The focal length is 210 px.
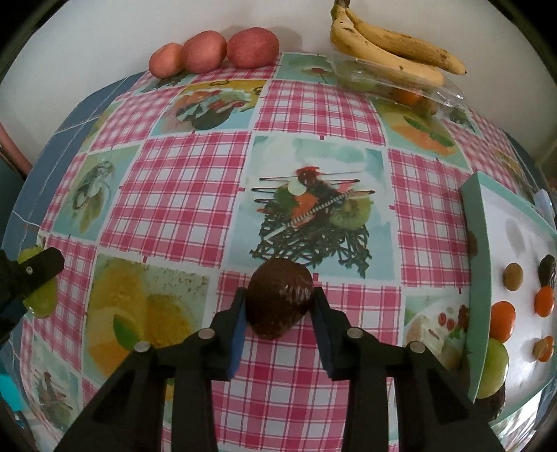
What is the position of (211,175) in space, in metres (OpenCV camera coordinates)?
(-0.053, -0.051, 0.160)

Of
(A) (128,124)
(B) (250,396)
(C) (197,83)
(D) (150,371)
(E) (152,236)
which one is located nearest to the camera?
(D) (150,371)

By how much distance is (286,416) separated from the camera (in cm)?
9.7

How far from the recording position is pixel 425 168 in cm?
15.7

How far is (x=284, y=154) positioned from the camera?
0.537 ft

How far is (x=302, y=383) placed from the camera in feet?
0.348

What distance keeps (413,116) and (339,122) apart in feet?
0.373

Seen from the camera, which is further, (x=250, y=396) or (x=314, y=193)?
(x=314, y=193)

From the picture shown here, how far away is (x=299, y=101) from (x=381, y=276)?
0.617 feet

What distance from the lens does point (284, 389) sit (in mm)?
105

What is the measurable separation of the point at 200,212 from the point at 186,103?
0.159 metres

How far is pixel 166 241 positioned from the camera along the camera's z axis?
0.141 m

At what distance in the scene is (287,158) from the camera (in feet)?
0.533

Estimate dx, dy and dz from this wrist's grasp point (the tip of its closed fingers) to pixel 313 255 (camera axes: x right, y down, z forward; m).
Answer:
(0.022, -0.026, 0.006)

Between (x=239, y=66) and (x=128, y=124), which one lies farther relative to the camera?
(x=239, y=66)

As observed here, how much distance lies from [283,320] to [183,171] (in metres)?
0.143

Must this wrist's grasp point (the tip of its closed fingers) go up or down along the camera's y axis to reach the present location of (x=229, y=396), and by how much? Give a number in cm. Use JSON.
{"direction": "down", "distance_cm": 6.1}

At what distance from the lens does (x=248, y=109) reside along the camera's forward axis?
18.8 centimetres

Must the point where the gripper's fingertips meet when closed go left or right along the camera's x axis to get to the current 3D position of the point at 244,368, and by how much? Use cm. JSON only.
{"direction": "left", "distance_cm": 2.1}

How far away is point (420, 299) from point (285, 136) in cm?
16.8

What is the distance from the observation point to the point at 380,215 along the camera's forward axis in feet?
0.475

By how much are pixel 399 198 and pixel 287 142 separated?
0.342 ft

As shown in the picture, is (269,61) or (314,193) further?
(269,61)

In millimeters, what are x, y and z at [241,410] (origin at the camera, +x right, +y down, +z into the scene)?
(-22, 106, 99)

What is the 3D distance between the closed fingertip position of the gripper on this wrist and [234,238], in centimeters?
4.9

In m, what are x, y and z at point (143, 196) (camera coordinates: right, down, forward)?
(-0.117, -0.037, 0.157)

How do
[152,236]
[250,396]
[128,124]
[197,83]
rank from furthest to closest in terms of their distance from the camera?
[197,83] > [128,124] > [152,236] > [250,396]
